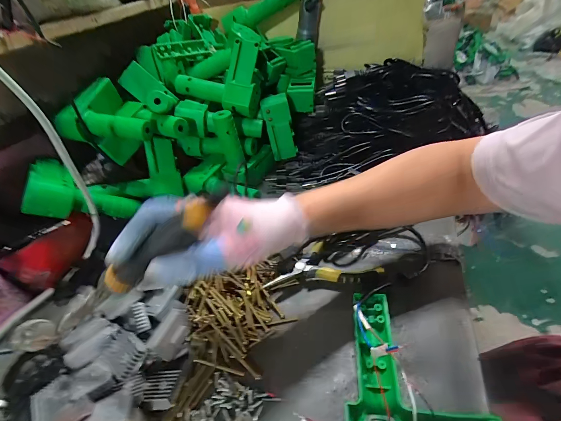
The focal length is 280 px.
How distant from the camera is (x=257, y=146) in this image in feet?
1.818

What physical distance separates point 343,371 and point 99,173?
474 mm

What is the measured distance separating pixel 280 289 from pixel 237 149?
0.258 meters

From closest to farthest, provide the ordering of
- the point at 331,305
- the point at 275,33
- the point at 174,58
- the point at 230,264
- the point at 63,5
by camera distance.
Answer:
1. the point at 230,264
2. the point at 331,305
3. the point at 63,5
4. the point at 174,58
5. the point at 275,33

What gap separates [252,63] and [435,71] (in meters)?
0.351

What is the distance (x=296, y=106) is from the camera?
557 millimetres

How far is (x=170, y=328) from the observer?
311 mm

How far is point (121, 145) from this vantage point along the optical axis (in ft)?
1.514

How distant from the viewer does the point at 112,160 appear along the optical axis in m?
0.494

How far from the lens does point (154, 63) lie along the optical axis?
0.571 m

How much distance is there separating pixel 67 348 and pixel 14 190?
11.21 inches

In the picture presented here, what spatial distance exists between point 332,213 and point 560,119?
0.188 meters

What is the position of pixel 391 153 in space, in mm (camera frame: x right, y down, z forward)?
(196, -102, 504)

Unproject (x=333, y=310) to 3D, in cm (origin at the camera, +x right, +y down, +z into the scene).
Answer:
(6.2, 11.7, 33.5)

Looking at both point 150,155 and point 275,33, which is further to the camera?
point 275,33

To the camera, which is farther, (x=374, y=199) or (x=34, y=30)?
(x=34, y=30)

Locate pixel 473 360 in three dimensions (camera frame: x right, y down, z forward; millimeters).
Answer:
(187, 146, 277)

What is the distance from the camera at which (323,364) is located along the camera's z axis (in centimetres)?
29.6

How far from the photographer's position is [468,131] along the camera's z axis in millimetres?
533

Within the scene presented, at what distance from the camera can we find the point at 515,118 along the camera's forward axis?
2.013 meters

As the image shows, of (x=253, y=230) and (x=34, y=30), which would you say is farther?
(x=34, y=30)

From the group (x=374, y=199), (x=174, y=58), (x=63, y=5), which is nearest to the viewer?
(x=374, y=199)

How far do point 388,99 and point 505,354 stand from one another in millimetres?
431
